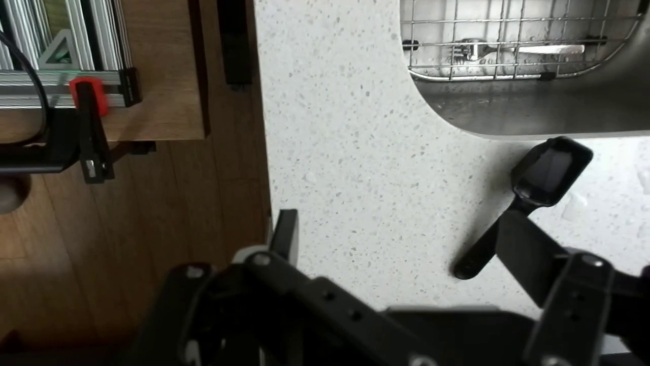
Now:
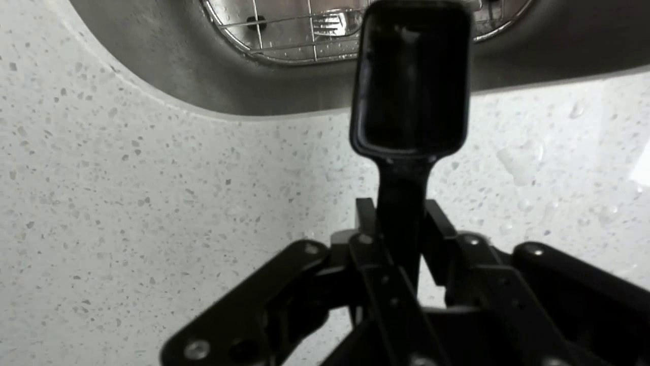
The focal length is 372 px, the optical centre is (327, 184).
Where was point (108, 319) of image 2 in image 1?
[359, 261]
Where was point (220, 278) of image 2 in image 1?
[440, 240]
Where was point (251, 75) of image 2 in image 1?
hidden
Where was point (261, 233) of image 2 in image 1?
[476, 212]
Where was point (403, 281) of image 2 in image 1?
on the gripper
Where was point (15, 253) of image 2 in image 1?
[318, 212]
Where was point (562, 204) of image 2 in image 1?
out of view
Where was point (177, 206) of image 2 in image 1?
[431, 190]
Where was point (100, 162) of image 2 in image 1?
[394, 157]
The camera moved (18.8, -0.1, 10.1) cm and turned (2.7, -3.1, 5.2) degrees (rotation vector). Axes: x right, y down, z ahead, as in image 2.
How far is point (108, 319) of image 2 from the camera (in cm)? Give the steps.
In image 1: (359, 261)
Lens distortion: small
With the camera's turn undone = (359, 261) rotated by (-2.7, 3.1, -5.2) degrees = (388, 276)
Shift in x = 388 - 108 = 280 px
Pixels from centre = 388 - 327 = 61 px
Depth = (focal length * move right - pixels from centre * move ahead) / shift = (372 * 18.8 - 61 * 10.1) / 280 = (6993.6 - 616.1) / 280 = 6377.5 / 280 = 22.8 cm
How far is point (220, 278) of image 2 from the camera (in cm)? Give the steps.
In image 1: (440, 240)
Lens distortion: small
With the camera's turn undone = (440, 240) rotated by (-2.7, 3.1, -5.2) degrees = (469, 248)
Shift in x = 469 - 220 = 249 px
Pixels from centre = 469 - 327 = 142 px
Depth = (focal length * move right - pixels from centre * move ahead) / shift = (372 * 18.8 - 142 * 10.1) / 249 = (6993.6 - 1434.2) / 249 = 5559.4 / 249 = 22.3 cm
